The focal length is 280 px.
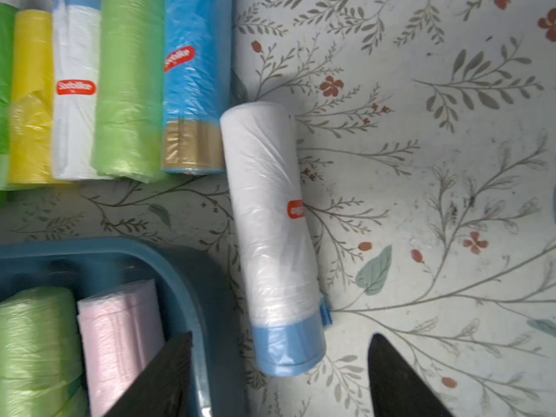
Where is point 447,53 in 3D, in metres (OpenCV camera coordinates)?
(0.105, -0.090, 0.168)

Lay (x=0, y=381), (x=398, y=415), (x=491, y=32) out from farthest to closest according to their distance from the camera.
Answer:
(x=0, y=381) > (x=491, y=32) > (x=398, y=415)

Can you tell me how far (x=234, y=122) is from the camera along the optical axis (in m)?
0.165

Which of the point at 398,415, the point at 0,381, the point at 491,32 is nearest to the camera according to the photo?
the point at 398,415

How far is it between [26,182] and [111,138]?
0.301ft

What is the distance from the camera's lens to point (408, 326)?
0.179 metres

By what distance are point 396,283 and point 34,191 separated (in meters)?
0.320

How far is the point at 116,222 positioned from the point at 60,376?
108 mm

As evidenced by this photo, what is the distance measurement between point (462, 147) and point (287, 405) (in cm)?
19.4

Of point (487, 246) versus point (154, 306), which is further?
point (154, 306)

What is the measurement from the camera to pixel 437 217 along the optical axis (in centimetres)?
17.3

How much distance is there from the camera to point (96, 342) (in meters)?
0.188

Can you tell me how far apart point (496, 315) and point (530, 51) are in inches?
5.67

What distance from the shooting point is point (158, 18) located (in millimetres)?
181

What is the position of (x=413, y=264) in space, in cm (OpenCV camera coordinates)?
(8.5, 3.2, 17.8)

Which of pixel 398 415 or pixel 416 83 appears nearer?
pixel 398 415

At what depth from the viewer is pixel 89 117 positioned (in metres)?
0.198

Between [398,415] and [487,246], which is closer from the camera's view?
[398,415]

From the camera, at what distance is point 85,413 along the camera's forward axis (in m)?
0.228

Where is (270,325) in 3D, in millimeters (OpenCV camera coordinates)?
(-4, 59, 159)

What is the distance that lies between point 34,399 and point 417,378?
0.820ft

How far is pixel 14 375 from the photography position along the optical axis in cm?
20.0

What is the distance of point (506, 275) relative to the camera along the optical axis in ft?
0.539
